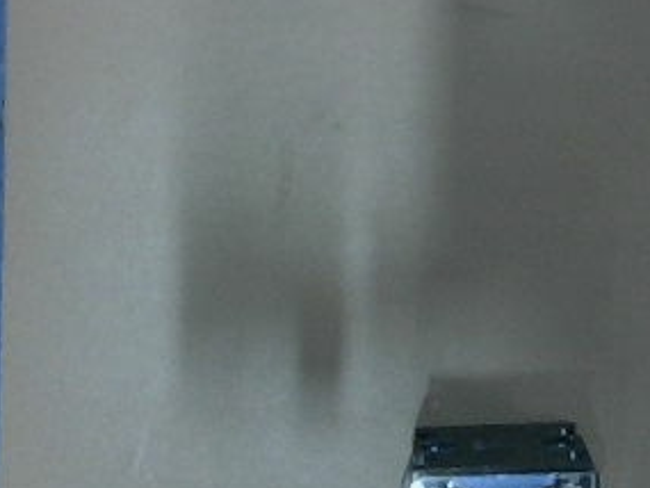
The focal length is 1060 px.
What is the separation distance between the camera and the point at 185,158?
209mm

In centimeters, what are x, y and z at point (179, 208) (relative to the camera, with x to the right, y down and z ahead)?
(-2.8, -0.7, 21.0)

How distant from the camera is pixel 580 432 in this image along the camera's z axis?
208mm

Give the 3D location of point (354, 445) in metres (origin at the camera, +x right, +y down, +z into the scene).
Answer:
(0.006, 0.040, 0.213)

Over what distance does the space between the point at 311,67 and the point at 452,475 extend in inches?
3.18

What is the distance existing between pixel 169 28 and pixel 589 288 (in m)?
0.095

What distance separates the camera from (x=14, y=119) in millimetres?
211

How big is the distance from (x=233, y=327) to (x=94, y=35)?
62mm

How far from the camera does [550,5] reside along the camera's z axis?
0.198 meters

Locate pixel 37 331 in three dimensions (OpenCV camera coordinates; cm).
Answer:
(-5.6, 1.7, 21.6)

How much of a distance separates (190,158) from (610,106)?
8.2 cm

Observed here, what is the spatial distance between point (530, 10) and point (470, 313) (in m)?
0.060

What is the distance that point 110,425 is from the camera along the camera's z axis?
0.713 ft

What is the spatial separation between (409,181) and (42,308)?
0.076 metres

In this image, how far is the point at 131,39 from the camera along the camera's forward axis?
0.207 metres

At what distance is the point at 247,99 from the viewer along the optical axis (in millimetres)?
206

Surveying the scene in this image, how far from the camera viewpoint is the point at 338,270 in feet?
0.684

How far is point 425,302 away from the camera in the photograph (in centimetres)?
20.7
